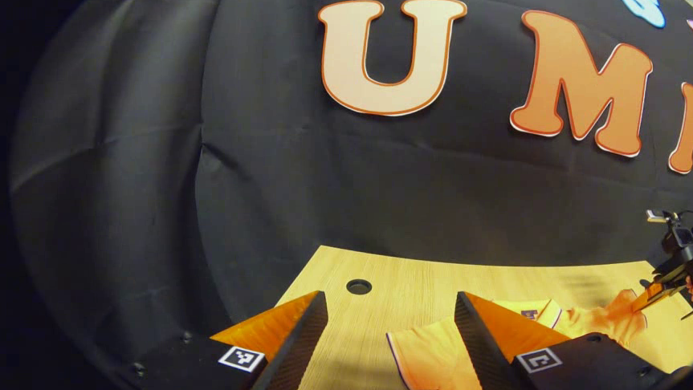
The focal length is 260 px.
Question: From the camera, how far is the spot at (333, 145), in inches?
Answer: The spot at (333, 145) has a depth from the camera of 22.2 inches.

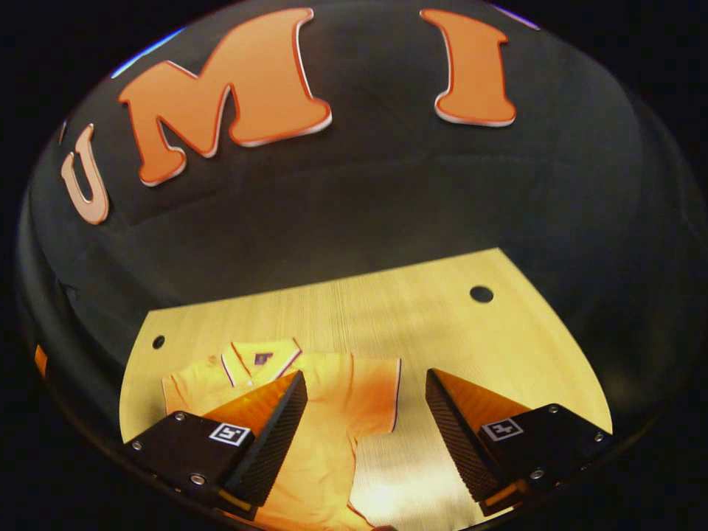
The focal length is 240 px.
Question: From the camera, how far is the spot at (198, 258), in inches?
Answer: The spot at (198, 258) has a depth from the camera of 17.6 inches.

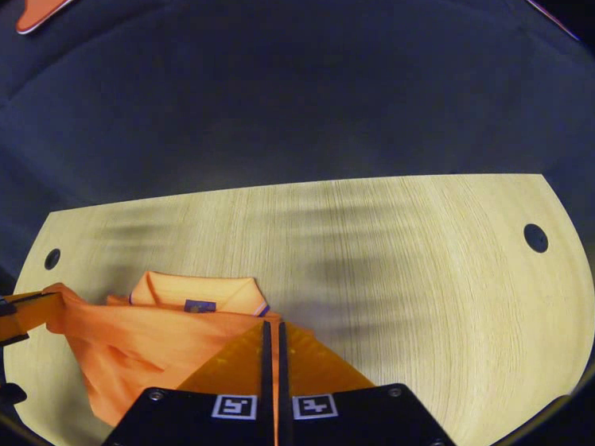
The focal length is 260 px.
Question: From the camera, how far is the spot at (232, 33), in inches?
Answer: The spot at (232, 33) has a depth from the camera of 5.9 inches.

